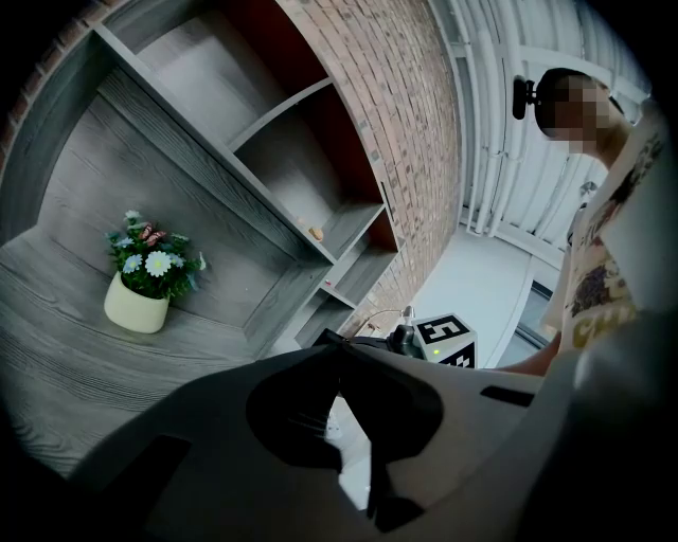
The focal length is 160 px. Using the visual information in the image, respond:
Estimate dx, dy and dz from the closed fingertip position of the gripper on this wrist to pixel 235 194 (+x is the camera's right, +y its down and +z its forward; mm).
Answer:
(-208, -200, 158)

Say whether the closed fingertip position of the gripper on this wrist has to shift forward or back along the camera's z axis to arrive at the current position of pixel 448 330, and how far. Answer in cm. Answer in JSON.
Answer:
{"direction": "forward", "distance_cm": 4.2}

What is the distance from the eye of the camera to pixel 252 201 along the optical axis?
0.296 metres

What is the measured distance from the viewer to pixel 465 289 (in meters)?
1.560

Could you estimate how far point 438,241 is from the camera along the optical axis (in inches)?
56.28

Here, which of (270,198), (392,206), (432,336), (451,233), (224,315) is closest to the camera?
(432,336)

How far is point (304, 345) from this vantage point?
599mm

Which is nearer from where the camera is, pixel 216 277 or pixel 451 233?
pixel 216 277

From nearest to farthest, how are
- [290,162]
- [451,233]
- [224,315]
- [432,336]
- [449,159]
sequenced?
[432,336] < [290,162] < [224,315] < [449,159] < [451,233]

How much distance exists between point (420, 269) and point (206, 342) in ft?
5.084

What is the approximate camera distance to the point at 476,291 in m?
1.491

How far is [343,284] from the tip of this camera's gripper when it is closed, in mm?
535

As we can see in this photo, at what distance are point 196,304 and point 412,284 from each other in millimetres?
1572

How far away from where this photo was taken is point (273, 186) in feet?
1.082

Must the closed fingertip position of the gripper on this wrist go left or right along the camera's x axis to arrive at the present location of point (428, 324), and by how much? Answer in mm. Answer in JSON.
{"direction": "right", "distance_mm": 108}

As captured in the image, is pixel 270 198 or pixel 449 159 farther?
pixel 449 159

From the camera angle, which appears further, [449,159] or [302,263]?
[449,159]

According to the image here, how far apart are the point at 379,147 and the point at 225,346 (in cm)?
76.7

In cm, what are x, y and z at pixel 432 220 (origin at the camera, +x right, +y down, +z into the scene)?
(72.6, -36.4, 108.7)

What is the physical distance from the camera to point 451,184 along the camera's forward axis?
1.079 m

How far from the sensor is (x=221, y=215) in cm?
28.2

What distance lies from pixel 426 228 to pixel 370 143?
82.6 cm

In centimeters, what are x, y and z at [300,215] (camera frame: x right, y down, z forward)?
(-9.9, -14.1, 40.8)

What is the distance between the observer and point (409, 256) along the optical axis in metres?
1.074

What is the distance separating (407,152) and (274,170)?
59.0 centimetres

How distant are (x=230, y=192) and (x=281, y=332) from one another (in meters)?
0.338

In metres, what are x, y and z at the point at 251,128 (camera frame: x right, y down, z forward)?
(-0.112, -0.183, 0.154)
